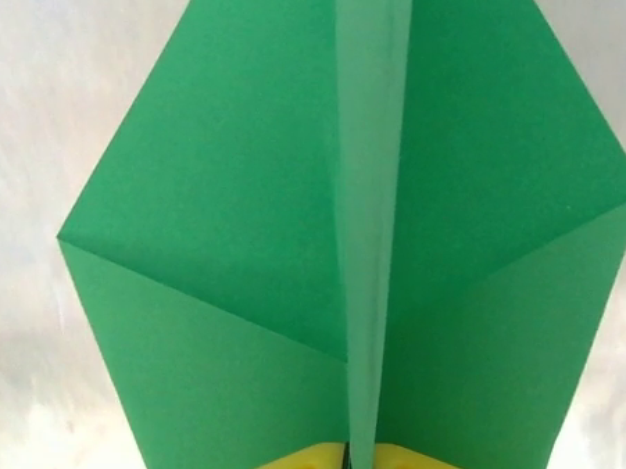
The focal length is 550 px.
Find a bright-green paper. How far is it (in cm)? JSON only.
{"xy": [349, 225], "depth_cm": 8.4}
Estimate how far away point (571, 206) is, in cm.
8.5
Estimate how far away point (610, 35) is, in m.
0.115
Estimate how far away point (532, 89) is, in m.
0.084
